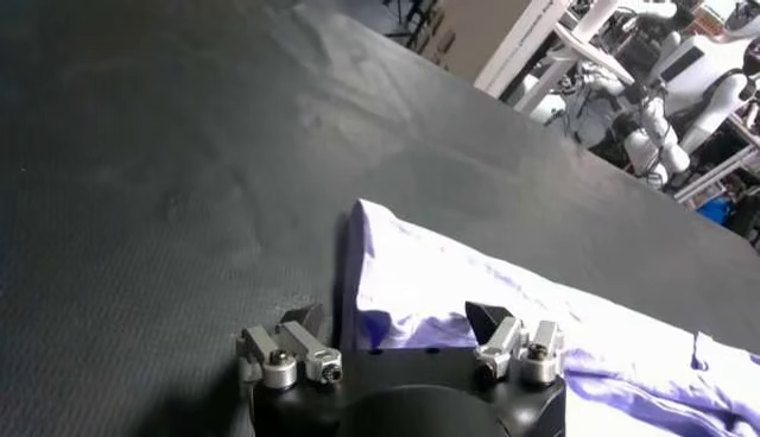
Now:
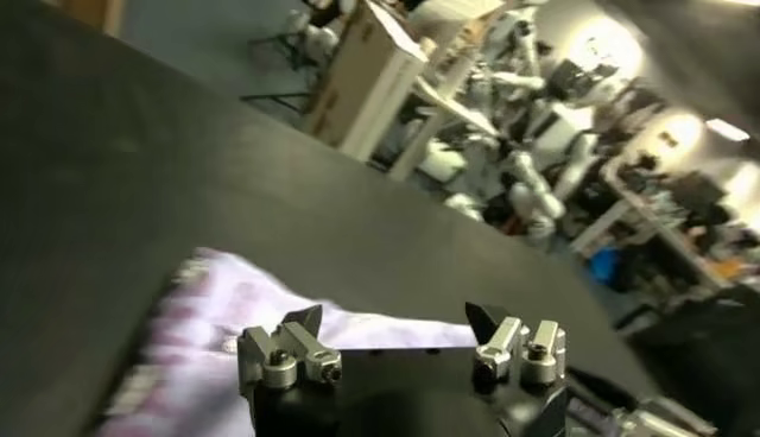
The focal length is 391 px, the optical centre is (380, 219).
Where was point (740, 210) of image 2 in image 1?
out of view
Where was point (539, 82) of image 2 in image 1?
[674, 10]
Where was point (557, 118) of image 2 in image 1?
[700, 54]
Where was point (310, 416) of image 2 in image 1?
on the gripper
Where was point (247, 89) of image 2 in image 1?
hidden
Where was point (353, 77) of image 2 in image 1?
[476, 19]
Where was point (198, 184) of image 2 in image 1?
[464, 168]
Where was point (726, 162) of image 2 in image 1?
out of view
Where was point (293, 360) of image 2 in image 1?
on the gripper
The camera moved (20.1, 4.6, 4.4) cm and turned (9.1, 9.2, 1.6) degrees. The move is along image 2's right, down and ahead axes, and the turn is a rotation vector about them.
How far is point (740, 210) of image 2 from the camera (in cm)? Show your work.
Same point in image 1: out of view, so can't triangulate
Depth by eye ≈ 467.8 cm
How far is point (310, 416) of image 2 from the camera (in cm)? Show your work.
Same point in image 1: it moves with the camera, so can't triangulate
Depth by eye ≈ 13.5 cm
